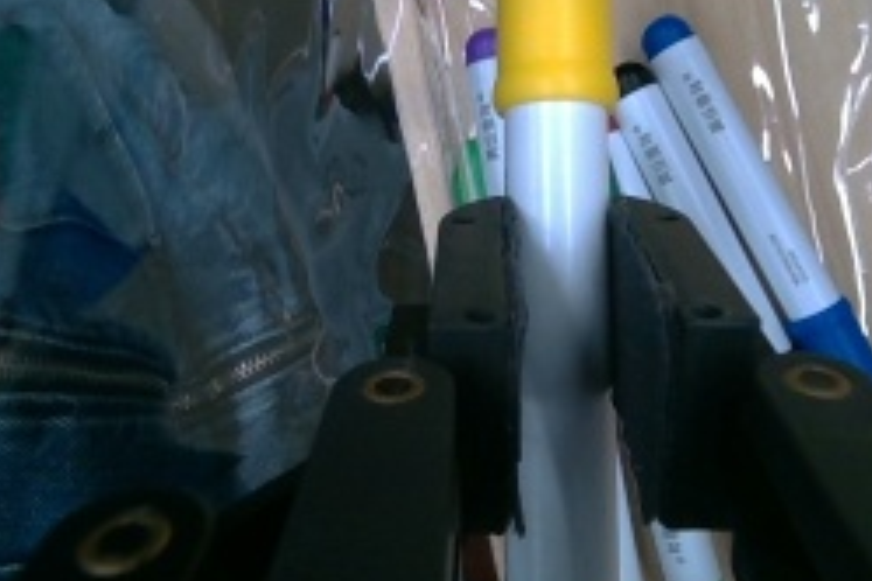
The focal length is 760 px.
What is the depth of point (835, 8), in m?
0.215
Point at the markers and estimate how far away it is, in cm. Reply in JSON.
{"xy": [733, 190], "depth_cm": 20.4}
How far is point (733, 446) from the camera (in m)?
0.077
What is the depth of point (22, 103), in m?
0.244
